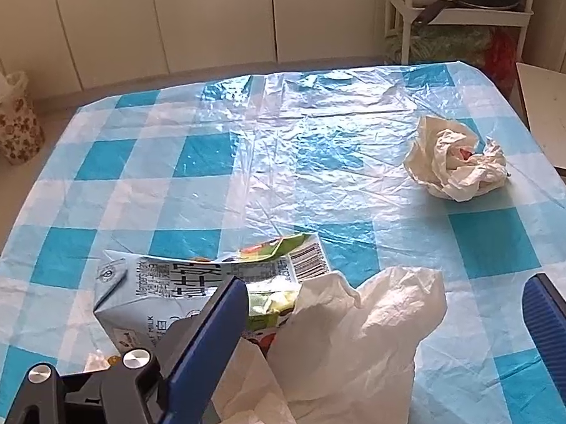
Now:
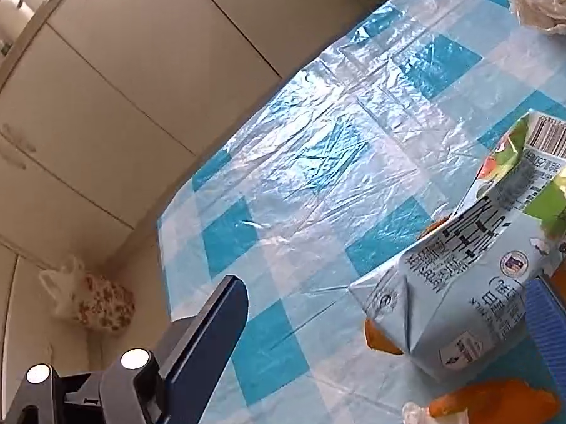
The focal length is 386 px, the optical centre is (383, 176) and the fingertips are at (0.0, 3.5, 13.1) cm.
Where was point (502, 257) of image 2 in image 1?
[193, 309]
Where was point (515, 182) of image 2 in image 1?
[250, 273]
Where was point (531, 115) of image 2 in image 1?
[313, 236]
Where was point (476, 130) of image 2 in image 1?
[300, 218]
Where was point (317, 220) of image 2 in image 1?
[157, 196]
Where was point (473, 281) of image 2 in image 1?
[163, 307]
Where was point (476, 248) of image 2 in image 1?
[185, 291]
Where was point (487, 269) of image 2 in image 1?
[178, 308]
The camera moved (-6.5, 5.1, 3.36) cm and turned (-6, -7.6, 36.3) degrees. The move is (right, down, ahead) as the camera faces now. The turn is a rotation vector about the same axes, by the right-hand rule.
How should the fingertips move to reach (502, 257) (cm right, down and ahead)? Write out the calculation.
Match in image 1: (193, 309)
Lens distortion: too large to triangulate
Depth by eye ≈ 14.2 cm
Right of the camera ≈ 4.6 cm
Down from the camera ≈ 3.1 cm
Offset = (right, down, depth) − fingertips = (4.6, 3.1, 14.2) − (0.0, 3.5, 13.1) = (4.6, -0.4, 1.1) cm
If I closed now, would that point be between the fingertips? maybe
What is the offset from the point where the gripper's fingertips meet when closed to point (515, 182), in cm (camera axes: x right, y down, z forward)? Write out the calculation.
Match in image 1: (250, 273)
Lens distortion: small
Without the rotation = (250, 273) rotated by (6, 7.6, -36.3) degrees = (371, 273)
Parallax in x = 371 − 515 = -144 px
Pixels from centre = 371 − 383 = -12 px
Depth = (focal length × move right − pixels from centre × move ahead) / parallax = (386 × (-6.5) − (-12) × 3.36) / (-144) = (-2509 − (-40.32)) / (-144) = -2468.68 / (-144) = 17.1 cm
Right of the camera ≈ 6.1 cm
Down from the camera ≈ 0.3 cm
Offset = (right, down, depth) − fingertips = (6.1, 0.3, 17.1) − (0.0, 3.5, 13.1) = (6.1, -3.2, 4.0) cm
If I closed now, would that point be between the fingertips? no
